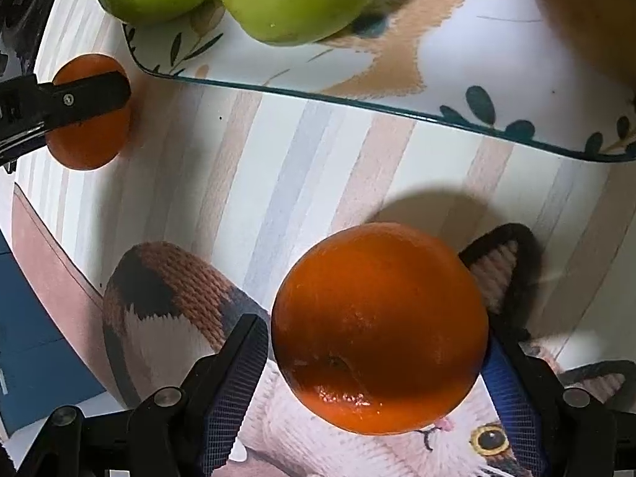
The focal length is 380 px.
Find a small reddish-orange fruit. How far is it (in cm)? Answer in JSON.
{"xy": [380, 328], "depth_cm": 8.4}
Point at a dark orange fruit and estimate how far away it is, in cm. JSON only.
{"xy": [81, 146], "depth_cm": 14.9}
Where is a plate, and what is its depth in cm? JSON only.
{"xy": [453, 43], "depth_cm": 11.2}
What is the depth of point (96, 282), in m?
0.210
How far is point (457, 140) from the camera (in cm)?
12.5
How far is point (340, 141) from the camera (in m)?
0.139
